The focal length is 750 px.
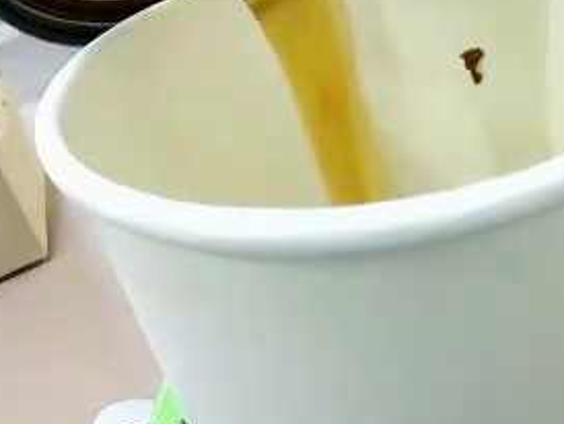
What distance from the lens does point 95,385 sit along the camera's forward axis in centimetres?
35.8

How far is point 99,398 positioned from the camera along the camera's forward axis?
350 mm

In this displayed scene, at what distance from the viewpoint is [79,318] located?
41.5 cm

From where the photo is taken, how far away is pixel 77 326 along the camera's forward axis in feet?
1.340

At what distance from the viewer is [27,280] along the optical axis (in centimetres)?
47.1
